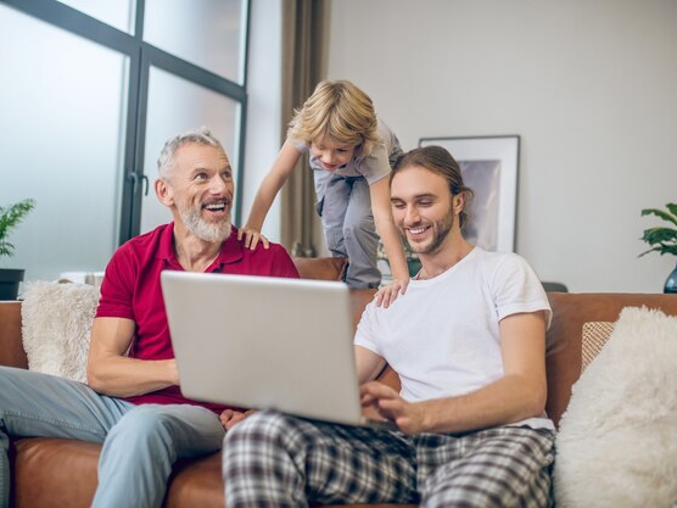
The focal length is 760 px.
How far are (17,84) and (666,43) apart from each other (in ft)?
12.0

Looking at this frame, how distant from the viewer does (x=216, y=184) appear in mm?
2026

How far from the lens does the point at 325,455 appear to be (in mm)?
1362

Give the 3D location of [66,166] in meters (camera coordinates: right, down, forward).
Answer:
(-1.33, -0.43, 3.71)

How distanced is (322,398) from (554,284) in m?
3.11

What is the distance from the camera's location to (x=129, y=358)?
1.84 metres

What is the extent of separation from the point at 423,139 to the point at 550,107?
836 mm

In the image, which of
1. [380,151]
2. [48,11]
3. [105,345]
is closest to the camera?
[105,345]

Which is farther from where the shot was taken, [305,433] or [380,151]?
[380,151]

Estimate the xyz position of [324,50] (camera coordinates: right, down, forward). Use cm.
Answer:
(-10, -145, 539)

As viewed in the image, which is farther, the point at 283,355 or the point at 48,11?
the point at 48,11

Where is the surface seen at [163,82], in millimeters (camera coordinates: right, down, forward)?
(-1013, -995, 4382)

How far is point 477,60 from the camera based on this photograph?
16.3ft

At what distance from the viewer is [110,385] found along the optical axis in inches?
72.0

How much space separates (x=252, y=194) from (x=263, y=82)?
29.9 inches

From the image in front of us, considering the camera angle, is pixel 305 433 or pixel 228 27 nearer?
pixel 305 433

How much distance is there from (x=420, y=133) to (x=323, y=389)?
4.06 meters

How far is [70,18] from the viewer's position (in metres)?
3.61

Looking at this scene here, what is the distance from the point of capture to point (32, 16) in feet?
11.3

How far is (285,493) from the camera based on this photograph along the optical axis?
4.20 feet

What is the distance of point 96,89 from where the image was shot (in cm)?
388

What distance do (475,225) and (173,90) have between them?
2036 millimetres

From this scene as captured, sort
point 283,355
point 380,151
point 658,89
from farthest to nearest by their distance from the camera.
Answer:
point 658,89
point 380,151
point 283,355
